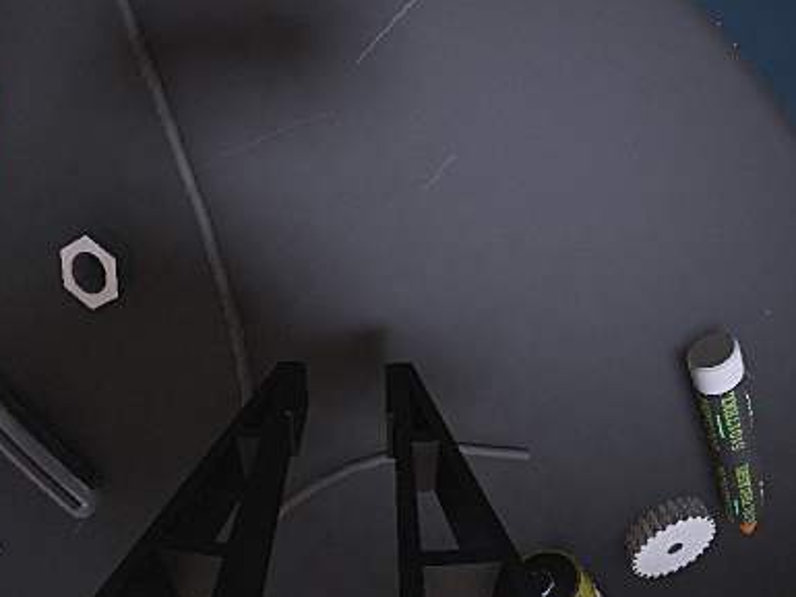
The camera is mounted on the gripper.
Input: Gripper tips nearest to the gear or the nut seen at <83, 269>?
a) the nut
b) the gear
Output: a)
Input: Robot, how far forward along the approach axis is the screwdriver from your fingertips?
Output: 10 millimetres
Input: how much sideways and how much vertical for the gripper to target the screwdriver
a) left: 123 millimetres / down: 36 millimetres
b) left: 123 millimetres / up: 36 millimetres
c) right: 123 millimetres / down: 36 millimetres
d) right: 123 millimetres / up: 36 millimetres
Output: a)
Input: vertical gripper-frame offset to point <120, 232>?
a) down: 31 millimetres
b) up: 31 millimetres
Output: b)
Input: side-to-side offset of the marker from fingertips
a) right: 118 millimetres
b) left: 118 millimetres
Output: a)
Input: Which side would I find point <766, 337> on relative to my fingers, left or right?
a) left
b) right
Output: b)
